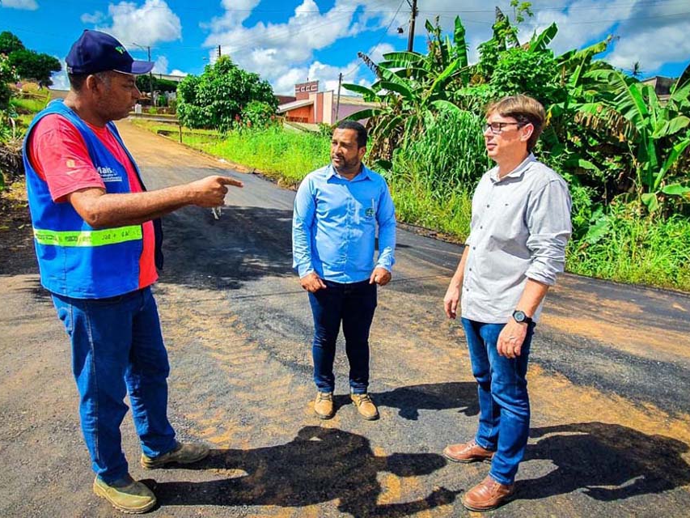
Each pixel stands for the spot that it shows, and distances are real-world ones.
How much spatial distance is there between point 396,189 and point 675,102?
5138 mm

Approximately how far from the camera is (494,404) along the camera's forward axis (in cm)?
255

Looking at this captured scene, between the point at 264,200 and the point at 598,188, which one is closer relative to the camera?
the point at 598,188

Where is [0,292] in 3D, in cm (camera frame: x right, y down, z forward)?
(-349, 34, 491)

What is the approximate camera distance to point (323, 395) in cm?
309

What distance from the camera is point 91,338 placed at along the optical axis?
1986 mm

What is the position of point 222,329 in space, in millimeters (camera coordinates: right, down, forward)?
(-1078, 624, 4278)

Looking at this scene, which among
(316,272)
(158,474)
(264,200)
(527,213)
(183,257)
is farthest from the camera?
(264,200)

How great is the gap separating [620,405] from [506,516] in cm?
151

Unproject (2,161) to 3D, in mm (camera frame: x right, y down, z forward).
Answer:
(-7125, -2031, 10099)

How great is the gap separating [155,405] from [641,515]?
2383 mm

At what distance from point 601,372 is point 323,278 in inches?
94.1

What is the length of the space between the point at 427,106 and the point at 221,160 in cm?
1046

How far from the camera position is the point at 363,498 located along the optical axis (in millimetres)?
2356

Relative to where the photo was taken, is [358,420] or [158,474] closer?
[158,474]

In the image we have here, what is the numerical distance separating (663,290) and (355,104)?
131ft

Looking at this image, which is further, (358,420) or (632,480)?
(358,420)

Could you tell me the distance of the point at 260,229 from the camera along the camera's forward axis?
26.7 ft

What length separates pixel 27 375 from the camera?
3379 millimetres

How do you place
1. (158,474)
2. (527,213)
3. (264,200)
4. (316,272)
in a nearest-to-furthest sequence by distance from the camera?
(527,213) → (158,474) → (316,272) → (264,200)

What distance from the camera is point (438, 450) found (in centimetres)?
274

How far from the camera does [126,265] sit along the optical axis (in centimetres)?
202

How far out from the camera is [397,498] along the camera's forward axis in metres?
2.36
